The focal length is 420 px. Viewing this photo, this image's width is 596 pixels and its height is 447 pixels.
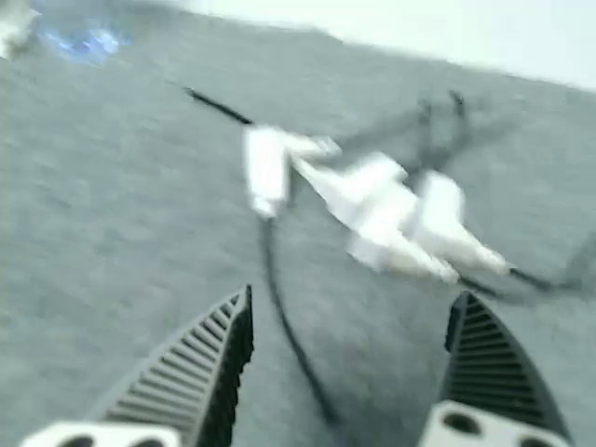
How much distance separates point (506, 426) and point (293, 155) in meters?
0.19

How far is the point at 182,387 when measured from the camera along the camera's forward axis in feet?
0.28

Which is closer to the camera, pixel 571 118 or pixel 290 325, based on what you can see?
pixel 290 325

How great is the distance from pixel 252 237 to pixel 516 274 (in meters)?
0.14

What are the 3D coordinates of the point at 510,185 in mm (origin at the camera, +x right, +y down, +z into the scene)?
(126, -21, 241)

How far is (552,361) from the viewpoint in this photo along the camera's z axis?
202 mm

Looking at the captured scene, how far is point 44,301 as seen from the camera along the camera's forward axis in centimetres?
19.1

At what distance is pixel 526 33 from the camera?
29.2 cm

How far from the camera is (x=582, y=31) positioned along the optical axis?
289 millimetres

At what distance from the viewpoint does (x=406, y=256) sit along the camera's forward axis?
0.689 ft

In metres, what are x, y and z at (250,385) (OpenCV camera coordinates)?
(-0.016, 0.069, 0.180)

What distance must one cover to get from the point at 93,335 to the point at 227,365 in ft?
0.37

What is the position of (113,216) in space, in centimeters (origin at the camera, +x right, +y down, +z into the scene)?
(-8.9, -0.3, 21.5)

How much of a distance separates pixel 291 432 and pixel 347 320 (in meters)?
0.05

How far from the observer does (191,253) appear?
0.21 m

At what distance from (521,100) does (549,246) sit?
10.6cm

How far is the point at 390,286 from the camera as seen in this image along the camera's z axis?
0.21m

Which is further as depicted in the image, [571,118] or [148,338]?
[571,118]

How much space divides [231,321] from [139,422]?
0.117ft

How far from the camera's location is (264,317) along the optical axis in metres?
0.19
